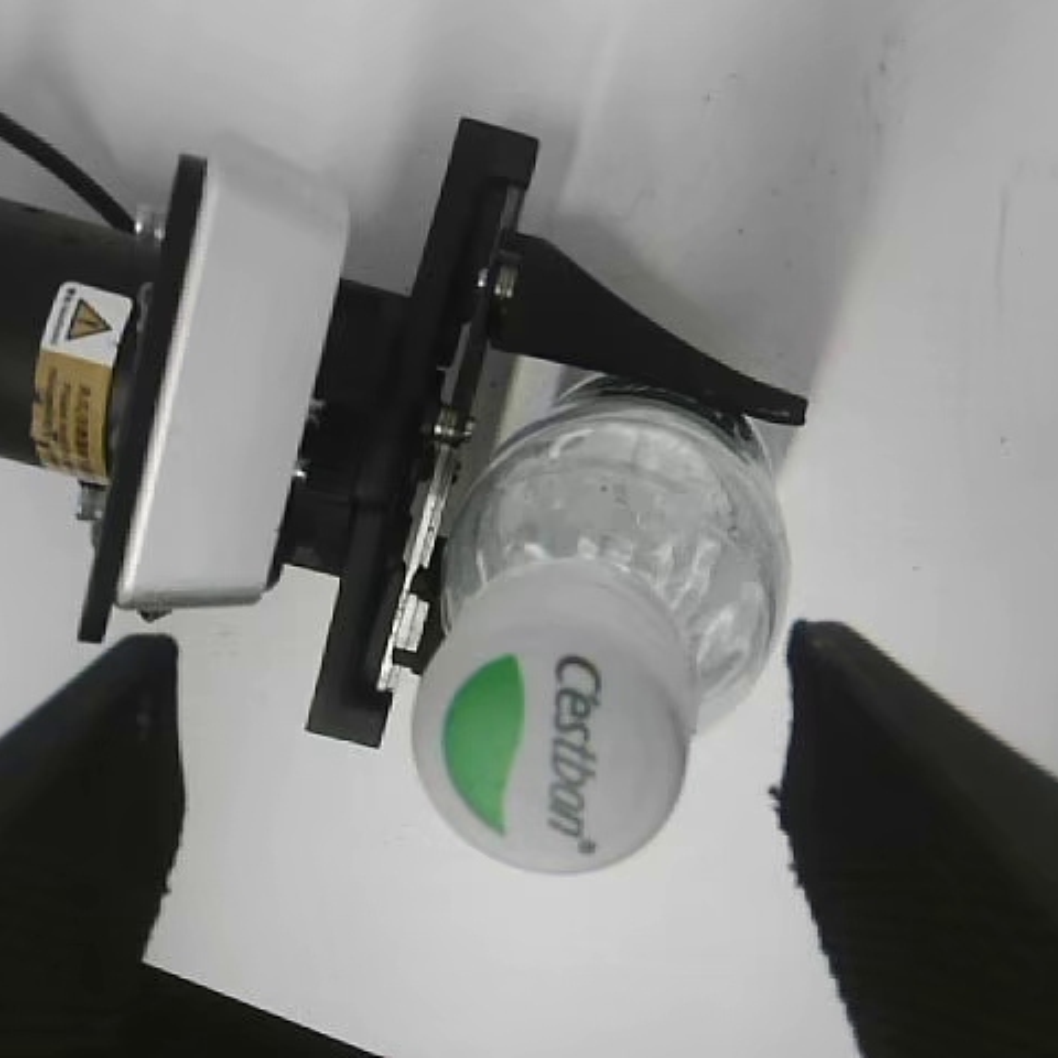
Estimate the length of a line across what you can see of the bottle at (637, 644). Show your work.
Physical span ≈ 5.4 cm
Endpoints: (444, 577), (750, 683)
Span in the image = √((750 − 444)² + (683 − 577)²) = 324 px
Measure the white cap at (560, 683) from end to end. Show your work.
Physical span ≈ 3.7 cm
Endpoints: (523, 867), (586, 560)
Span in the image = √((586 − 523)² + (867 − 560)²) = 313 px
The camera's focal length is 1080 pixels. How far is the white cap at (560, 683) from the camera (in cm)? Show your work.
Depth = focal length × physical span / span in the image = 1080 × 3.7 / 313 = 12.8 cm
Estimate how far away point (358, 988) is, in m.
0.35
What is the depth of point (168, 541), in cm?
17.1
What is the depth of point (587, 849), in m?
0.13
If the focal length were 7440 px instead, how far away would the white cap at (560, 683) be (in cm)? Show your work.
Depth = focal length × physical span / span in the image = 7440 × 3.7 / 313 = 87.9 cm
